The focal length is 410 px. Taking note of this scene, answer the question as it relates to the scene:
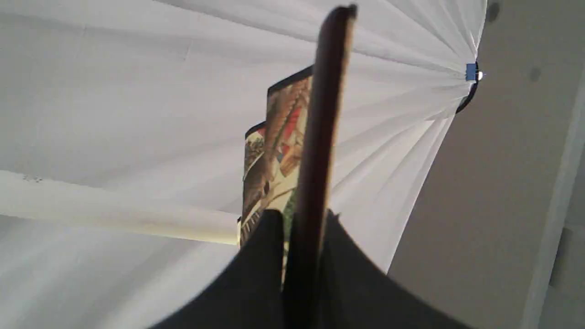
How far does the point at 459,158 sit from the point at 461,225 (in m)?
0.380

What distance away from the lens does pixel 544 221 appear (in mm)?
2405

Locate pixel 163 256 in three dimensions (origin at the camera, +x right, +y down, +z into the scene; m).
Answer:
(-0.362, 0.338, 1.203)

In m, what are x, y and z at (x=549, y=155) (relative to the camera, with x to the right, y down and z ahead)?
(1.486, 0.084, 2.360)

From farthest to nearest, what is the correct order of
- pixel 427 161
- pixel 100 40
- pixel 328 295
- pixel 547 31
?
pixel 547 31, pixel 427 161, pixel 100 40, pixel 328 295

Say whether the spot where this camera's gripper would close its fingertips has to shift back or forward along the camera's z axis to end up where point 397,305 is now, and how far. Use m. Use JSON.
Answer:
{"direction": "back", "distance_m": 0.054}

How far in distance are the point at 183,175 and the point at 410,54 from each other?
2.341ft

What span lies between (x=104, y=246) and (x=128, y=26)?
0.603 m

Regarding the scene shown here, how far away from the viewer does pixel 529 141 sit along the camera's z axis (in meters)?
2.361

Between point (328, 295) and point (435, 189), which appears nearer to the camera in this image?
point (328, 295)

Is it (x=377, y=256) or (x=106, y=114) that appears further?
(x=377, y=256)

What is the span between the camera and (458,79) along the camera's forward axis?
117.9 cm

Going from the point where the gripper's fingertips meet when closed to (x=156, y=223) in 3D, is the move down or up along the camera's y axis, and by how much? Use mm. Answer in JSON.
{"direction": "down", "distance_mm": 36}

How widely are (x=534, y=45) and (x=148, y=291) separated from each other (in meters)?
2.334

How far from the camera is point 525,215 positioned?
239.1 centimetres

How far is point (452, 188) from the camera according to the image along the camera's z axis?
7.696 feet

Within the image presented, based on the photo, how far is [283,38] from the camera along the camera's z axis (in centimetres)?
117.7

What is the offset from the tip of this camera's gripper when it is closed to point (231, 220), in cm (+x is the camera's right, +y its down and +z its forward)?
(-5.0, 3.9, 22.9)

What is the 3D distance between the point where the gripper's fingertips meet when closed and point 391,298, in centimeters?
5.3

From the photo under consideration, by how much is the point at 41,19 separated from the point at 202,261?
0.771m

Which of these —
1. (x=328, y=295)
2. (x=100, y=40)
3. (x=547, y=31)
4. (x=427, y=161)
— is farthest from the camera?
(x=547, y=31)

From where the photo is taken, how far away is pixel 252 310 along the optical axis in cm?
6.7

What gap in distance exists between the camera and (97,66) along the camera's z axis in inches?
40.83

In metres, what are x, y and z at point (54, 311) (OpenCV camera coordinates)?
(-0.650, 0.478, 1.155)

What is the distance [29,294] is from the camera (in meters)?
1.126

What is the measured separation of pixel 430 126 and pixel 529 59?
1536 mm
